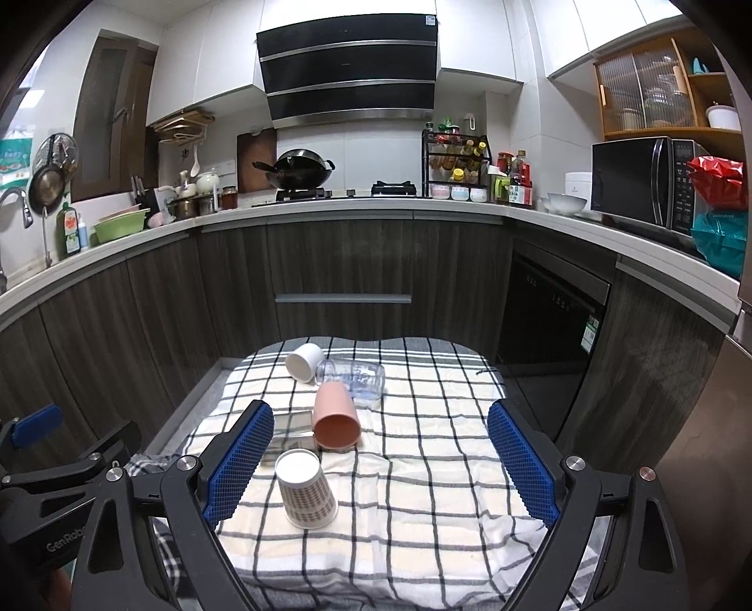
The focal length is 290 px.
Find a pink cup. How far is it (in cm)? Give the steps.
Location: (335, 419)
Opposite edges: (312, 420), (355, 411)
Span in the image = √((355 - 312)² + (420 - 411)²) = 44 px
Physical span ≈ 6.5 cm
Depth = focal length × physical span / span in the image = 290 × 6.5 / 44 = 42.8 cm
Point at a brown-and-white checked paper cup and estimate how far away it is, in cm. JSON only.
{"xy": [309, 499], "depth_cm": 27.5}
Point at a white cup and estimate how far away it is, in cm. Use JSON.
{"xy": [301, 364], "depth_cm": 56.7}
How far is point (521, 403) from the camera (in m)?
0.96
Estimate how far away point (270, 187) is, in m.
1.54
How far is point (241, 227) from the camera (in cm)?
109.9
